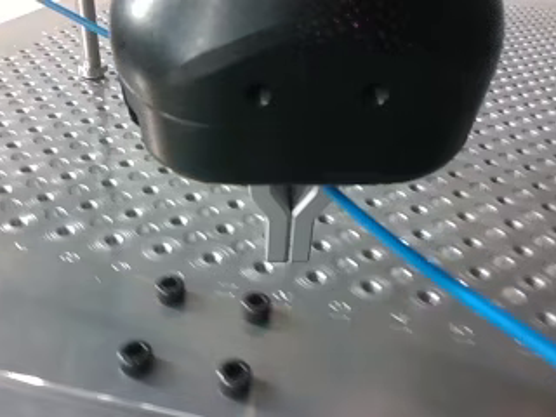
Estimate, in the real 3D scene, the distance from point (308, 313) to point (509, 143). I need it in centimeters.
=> 19.6 cm
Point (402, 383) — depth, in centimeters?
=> 15.7 cm
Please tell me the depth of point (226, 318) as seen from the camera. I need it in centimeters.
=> 17.3 cm
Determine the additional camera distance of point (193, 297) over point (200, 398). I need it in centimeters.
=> 3.5 cm
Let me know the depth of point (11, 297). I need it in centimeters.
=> 17.2 cm
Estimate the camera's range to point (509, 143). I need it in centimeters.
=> 31.4 cm
